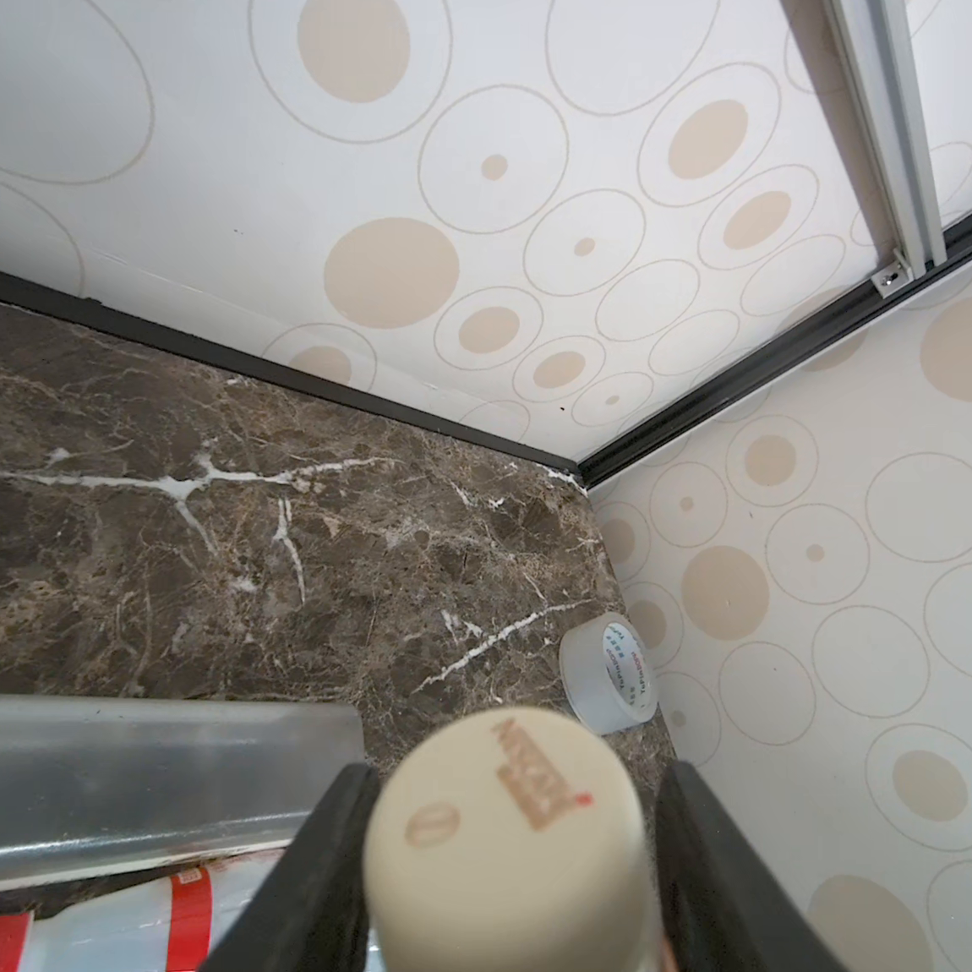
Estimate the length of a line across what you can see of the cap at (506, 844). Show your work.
True size ≈ 3.4 cm
Edges: (364, 844), (644, 844)
Apparent size = 644 − 364 = 280 px
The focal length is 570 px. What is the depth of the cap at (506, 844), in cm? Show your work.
Depth = focal length × true size ÷ apparent size = 570 × 3.4 ÷ 280 = 6.9 cm
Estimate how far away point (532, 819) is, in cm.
7.0
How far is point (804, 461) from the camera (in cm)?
64.9
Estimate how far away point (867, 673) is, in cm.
58.3
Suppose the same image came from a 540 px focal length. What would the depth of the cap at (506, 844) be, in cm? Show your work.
Depth = focal length × true size ÷ apparent size = 540 × 3.4 ÷ 280 = 6.6 cm
